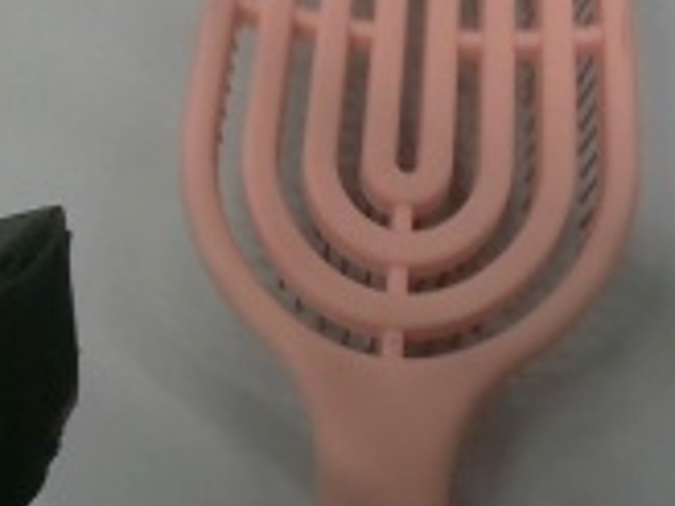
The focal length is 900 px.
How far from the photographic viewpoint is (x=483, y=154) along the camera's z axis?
145 mm

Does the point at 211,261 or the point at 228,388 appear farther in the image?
the point at 228,388

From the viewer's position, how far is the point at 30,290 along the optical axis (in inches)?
3.21

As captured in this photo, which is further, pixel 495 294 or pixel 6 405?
pixel 495 294

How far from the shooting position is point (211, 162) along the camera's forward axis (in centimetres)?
14.3

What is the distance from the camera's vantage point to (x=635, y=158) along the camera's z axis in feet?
0.460

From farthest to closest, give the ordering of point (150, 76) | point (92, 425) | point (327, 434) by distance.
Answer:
point (150, 76) → point (92, 425) → point (327, 434)

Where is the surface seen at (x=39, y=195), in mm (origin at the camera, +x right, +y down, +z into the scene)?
(-59, -11, 177)

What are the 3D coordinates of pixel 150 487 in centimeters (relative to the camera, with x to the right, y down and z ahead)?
(-3.2, 4.0, 15.6)

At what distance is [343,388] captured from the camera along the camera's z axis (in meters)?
0.135

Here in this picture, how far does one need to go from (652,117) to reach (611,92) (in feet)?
0.133

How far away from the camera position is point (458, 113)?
0.501 ft

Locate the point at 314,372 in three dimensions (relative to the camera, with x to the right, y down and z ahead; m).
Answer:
(-0.003, 0.018, 0.136)

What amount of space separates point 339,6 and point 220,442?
78 millimetres

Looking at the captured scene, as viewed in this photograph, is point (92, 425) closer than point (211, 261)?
No

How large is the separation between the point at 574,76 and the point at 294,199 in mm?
51

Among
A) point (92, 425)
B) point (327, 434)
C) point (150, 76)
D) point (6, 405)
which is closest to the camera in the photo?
point (6, 405)

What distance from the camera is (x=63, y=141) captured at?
0.593 feet

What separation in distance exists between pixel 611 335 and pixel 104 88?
112 millimetres

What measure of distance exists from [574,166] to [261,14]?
5.8 centimetres

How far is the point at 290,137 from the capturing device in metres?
0.155

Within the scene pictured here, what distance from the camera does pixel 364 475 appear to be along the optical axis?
0.432 feet

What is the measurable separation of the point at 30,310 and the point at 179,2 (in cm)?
12.7
